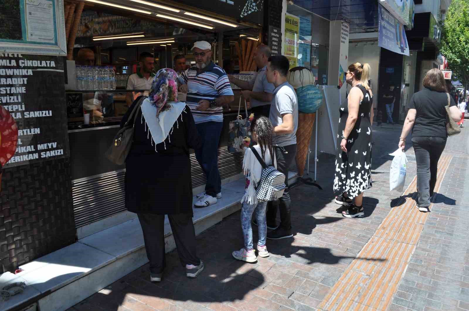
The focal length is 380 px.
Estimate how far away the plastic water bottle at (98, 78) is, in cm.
432.4
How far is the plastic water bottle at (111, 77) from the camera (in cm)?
456.2
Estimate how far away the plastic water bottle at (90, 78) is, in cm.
421.5
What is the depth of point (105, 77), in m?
4.441
